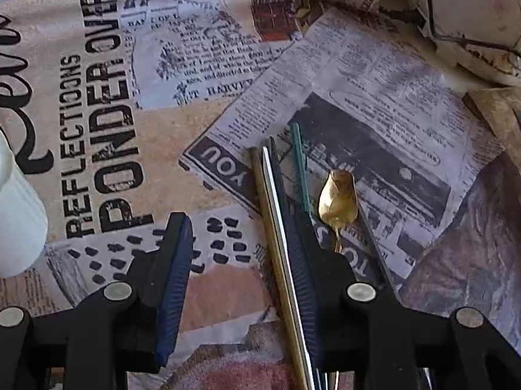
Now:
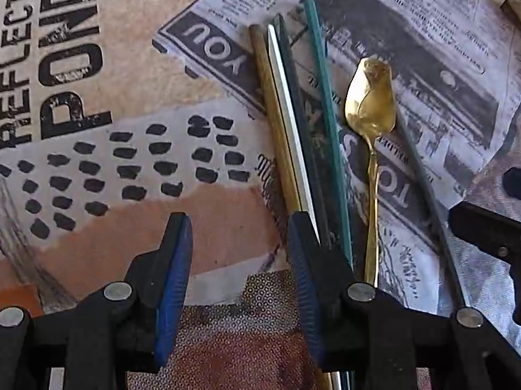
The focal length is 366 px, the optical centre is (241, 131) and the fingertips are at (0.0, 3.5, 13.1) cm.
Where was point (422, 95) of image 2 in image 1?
[381, 191]
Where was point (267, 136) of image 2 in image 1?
[262, 230]
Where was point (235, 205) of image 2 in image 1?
[240, 278]
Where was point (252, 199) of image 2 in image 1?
[252, 274]
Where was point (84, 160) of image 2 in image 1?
[135, 248]
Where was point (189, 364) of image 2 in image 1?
[210, 384]
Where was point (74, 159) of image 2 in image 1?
[127, 247]
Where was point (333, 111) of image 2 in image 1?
[309, 210]
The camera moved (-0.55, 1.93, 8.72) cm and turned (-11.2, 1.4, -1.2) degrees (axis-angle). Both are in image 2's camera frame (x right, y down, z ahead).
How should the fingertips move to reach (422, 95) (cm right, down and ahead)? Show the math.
Same point in image 1: (381, 191)
Lens distortion: too large to triangulate
Depth ≈ 22.4 cm
Right of the camera ≈ 12.2 cm
Down from the camera ≈ -2.4 cm
Offset = (right, down, depth) - fingertips = (12.2, -2.4, 22.4) - (0.0, 3.5, 13.1) = (12.2, -5.9, 9.3) cm
Would the fingertips close on that exact spot? no
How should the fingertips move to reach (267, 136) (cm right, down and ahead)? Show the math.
Same point in image 1: (262, 230)
Lens distortion: too large to triangulate
Depth ≈ 19.5 cm
Right of the camera = (x - centre x) × depth / focal length = (267 - 241) × 19.5 / 366 = 1.4 cm
Down from the camera = (y - centre y) × depth / focal length = (136 - 131) × 19.5 / 366 = 0.3 cm
Offset = (right, down, depth) - fingertips = (1.4, 0.3, 19.5) - (0.0, 3.5, 13.1) = (1.4, -3.2, 6.4) cm
Would the fingertips close on that exact spot? no
